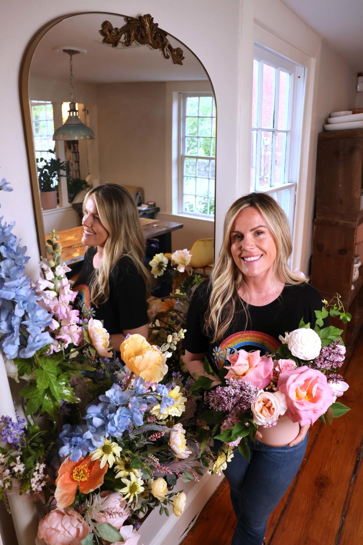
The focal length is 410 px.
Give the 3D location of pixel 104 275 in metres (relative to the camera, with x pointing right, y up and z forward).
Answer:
(-0.25, -0.01, 1.30)

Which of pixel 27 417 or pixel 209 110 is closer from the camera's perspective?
pixel 27 417

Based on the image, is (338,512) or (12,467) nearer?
(12,467)

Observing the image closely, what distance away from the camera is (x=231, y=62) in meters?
1.85

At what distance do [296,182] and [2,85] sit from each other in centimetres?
250

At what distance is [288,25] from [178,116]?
4.20ft

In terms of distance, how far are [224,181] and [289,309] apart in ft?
2.53

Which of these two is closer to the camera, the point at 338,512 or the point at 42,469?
the point at 42,469

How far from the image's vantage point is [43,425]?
1209 millimetres

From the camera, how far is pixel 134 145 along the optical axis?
55.6 inches

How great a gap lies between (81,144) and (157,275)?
2.06ft

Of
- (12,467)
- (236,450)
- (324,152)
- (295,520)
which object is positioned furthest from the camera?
(324,152)

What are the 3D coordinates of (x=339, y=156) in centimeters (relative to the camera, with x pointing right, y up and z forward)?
(124, 91, 323)

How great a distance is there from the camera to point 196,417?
1431mm

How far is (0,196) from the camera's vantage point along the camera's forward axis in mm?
985

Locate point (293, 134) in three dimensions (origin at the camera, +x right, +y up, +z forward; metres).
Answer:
(0.82, 1.01, 3.00)

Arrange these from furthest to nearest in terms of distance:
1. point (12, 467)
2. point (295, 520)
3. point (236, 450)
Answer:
point (295, 520) → point (236, 450) → point (12, 467)

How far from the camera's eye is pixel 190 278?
74.8 inches

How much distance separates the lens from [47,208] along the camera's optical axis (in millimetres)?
1091

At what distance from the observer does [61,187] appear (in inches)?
44.1

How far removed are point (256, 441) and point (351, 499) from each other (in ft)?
3.53

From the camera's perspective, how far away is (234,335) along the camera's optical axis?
151 cm

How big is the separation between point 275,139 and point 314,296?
160 cm
